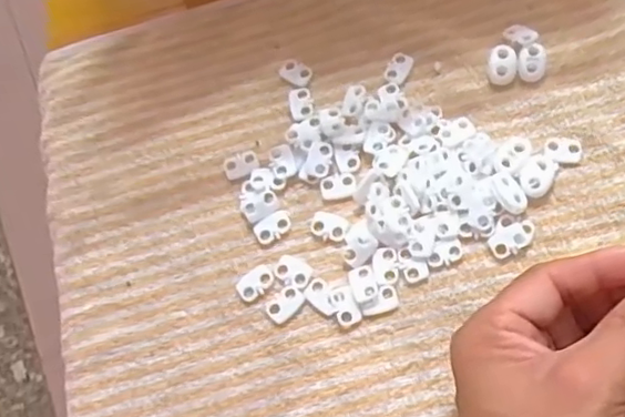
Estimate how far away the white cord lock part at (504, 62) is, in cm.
34.9
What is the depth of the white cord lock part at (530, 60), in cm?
34.8
